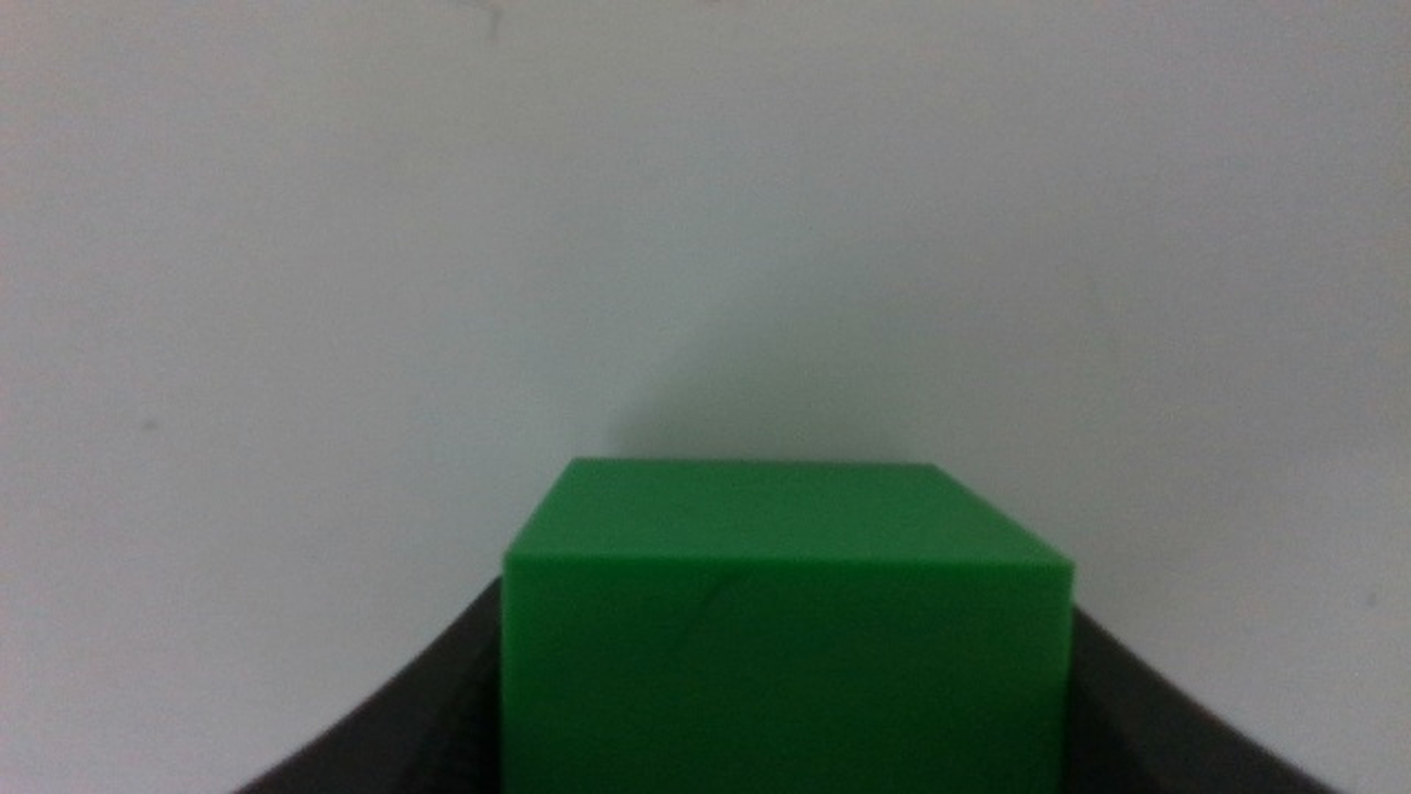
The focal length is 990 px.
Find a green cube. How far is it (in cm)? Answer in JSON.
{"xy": [790, 620], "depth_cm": 8.8}
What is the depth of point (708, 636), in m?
0.088
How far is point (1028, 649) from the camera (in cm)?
9.1
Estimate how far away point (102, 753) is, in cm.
14.0
